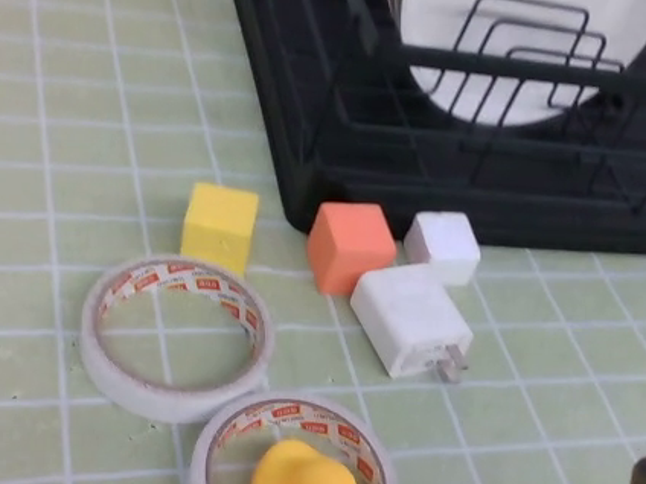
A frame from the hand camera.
### Along the viewing direction, how far away is the point at x=491, y=343?
About 0.513 m from the camera.

### What's the distance from my viewpoint to the point at x=87, y=254?
Roughly 0.481 m.

### How distant is the point at x=639, y=226 from the point at x=587, y=446?
Roughly 0.175 m in a straight line.

